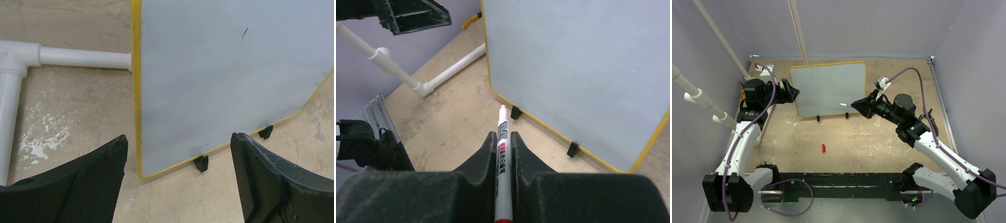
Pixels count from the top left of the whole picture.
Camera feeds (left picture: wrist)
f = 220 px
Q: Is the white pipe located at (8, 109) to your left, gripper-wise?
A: Yes.
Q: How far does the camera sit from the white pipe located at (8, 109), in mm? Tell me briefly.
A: 280 mm or so.
